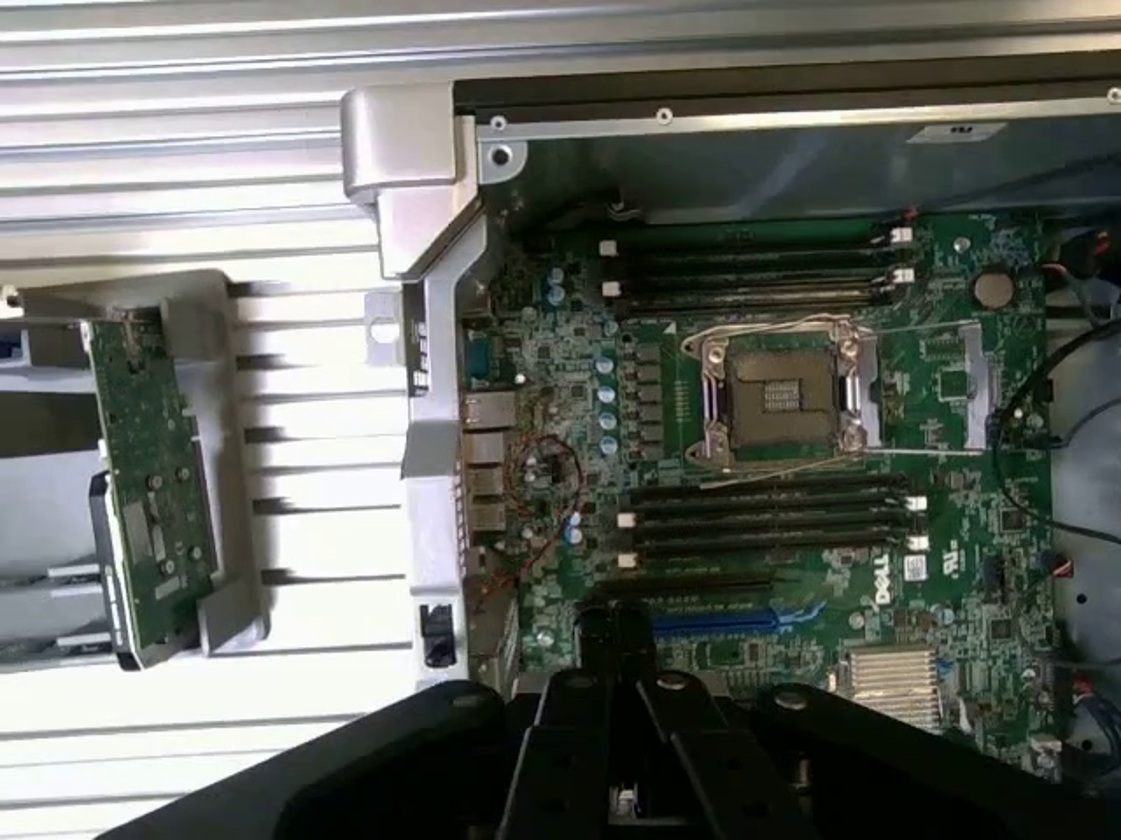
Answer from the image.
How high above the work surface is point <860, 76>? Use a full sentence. Point <860, 76> is 15.7 cm above the work surface.
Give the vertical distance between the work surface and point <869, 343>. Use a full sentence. Relative to the work surface, the height of point <869, 343> is 1.9 cm.
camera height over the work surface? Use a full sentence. The camera is 37.0 cm above the work surface.
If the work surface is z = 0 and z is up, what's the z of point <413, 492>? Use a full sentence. Point <413, 492> is 16.3 cm above the work surface.
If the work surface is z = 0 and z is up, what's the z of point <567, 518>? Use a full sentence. Measured up from the work surface, point <567, 518> is at 1.6 cm.
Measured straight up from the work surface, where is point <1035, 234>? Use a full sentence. Relative to the work surface, the height of point <1035, 234> is 0.0 cm.
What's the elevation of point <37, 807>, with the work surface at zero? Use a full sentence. Point <37, 807> is 0.0 cm above the work surface.
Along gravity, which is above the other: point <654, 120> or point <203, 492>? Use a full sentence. Of point <654, 120> and point <203, 492>, point <654, 120> is higher.
